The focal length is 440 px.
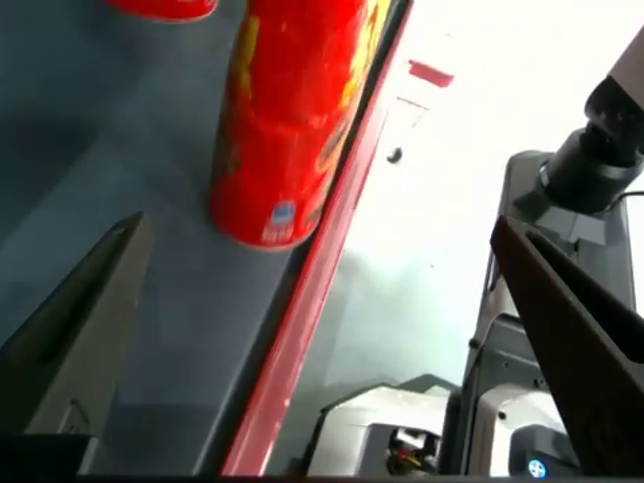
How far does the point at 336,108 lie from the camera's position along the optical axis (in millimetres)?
171

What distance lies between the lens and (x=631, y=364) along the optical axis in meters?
0.08

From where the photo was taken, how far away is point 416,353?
131.9 cm

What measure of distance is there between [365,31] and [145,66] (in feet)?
0.66

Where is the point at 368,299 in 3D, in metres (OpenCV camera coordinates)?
(0.135, 0.181, 1.356)

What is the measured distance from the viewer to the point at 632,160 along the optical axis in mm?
484

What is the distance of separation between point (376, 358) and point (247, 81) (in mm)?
1181

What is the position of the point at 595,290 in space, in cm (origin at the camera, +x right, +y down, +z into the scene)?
(6.0, 1.1, 10.1)

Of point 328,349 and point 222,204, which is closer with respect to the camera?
point 222,204

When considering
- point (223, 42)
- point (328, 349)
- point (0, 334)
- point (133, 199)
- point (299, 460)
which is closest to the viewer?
point (0, 334)

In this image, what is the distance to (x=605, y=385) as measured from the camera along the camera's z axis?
0.09 meters

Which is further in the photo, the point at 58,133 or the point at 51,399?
the point at 58,133

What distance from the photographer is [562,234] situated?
0.53 meters

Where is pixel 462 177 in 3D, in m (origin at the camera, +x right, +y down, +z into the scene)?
(0.535, -0.244, 1.751)

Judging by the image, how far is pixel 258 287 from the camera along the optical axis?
23.1 cm

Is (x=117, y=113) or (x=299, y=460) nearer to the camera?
(x=117, y=113)

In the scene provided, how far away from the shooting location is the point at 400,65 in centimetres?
39.1

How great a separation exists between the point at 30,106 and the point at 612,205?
0.60m

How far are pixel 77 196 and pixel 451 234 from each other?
1494 millimetres

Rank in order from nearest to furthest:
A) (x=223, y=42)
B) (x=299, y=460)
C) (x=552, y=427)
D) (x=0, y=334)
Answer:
(x=0, y=334), (x=223, y=42), (x=552, y=427), (x=299, y=460)

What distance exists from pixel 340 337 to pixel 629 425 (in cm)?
119.6

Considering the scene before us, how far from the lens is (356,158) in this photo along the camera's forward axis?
29.8cm

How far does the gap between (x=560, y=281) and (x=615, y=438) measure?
3.3 centimetres
